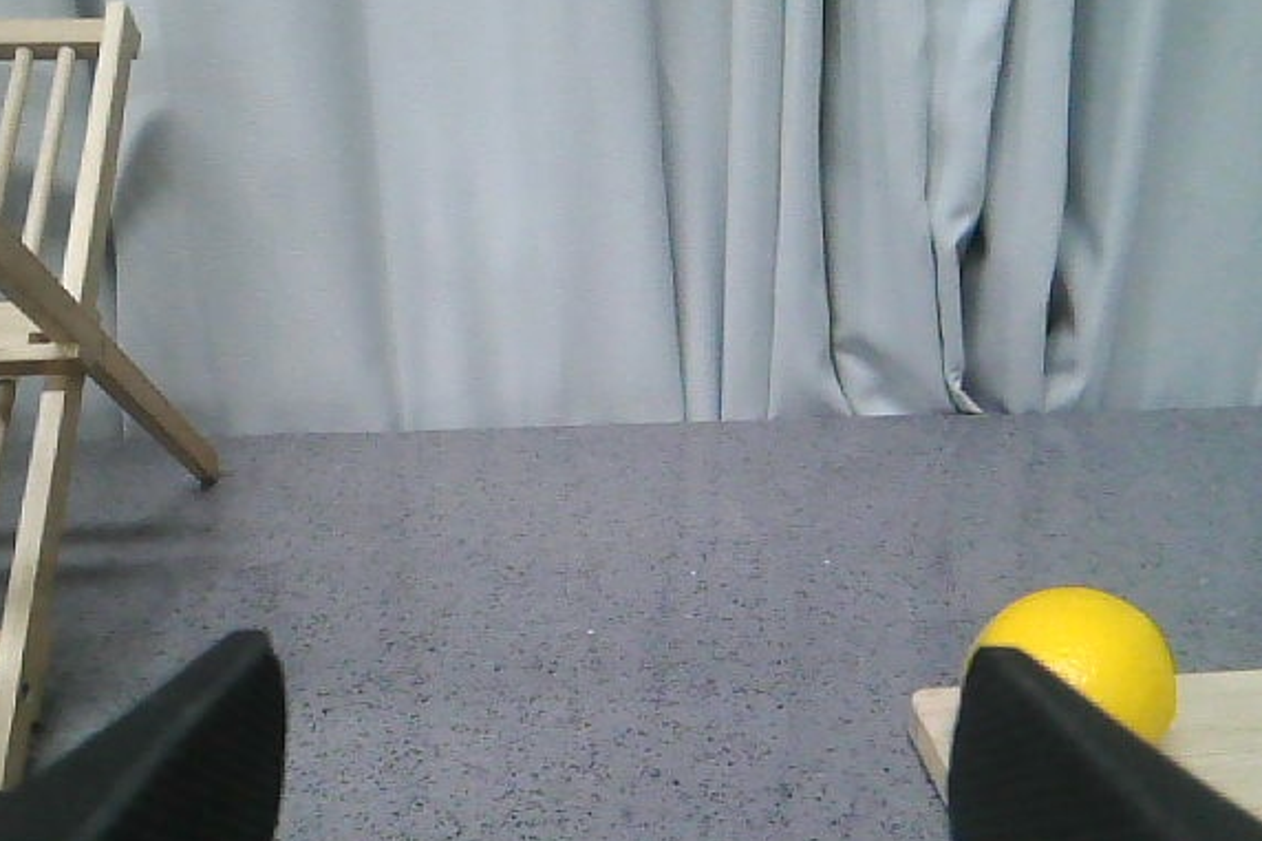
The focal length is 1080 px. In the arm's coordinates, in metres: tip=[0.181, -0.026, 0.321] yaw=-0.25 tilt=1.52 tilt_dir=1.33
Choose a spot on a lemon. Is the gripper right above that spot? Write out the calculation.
Lemon: pixel (1079, 658)
Where the gripper would land: below the image
Offset right in the image ≈ 0.154 m
Offset up in the image ≈ 0.210 m
Image right, in the arm's axes = (cos(yaw), sin(yaw)) = (cos(-0.25), sin(-0.25)) = (0.969, -0.247)
Image up, in the arm's axes = (-sin(yaw), cos(yaw)) = (0.247, 0.969)
Move = offset right × image right + offset up × image up = 0.154 × (0.969, -0.247) + 0.210 × (0.247, 0.969) = (0.201, 0.165) m
Goal = tip + move = (0.181, -0.026) + (0.201, 0.165) = (0.382, 0.139) m
Length of the move = √(0.201² + 0.165²) = 0.260 m
Lined up (within 0.02 m)? 0.260 ≥ 0.02, so no
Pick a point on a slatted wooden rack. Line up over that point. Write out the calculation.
Slatted wooden rack: pixel (9, 360)
Where the gripper would land: below the image
Offset right in the image ≈ -0.257 m
Offset up in the image ≈ 0.341 m
Image right, in the arm's axes = (cos(yaw), sin(yaw)) = (cos(-0.25), sin(-0.25)) = (0.969, -0.247)
Image up, in the arm's axes = (-sin(yaw), cos(yaw)) = (0.247, 0.969)
Move = offset right × image right + offset up × image up = -0.257 × (0.969, -0.247) + 0.341 × (0.247, 0.969) = (-0.165, 0.394) m
Goal = tip + move = (0.181, -0.026) + (-0.165, 0.394) = (0.016, 0.368) m
Length of the move = √((-0.165)² + 0.394²) = 0.427 m
Lined up to begin with (within 0.02 m)? 0.427 ≥ 0.02, so no
